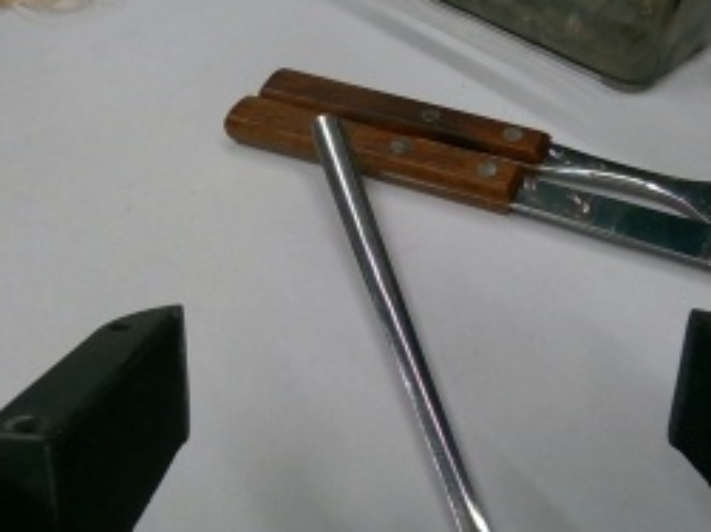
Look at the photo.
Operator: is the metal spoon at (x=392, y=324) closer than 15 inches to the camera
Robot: Yes
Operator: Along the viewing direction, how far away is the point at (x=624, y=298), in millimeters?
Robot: 153 millimeters
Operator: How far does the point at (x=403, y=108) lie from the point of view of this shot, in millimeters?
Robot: 196 millimeters
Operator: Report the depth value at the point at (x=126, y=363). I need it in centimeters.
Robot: 7.5 centimeters
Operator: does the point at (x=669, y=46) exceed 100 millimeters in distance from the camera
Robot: Yes
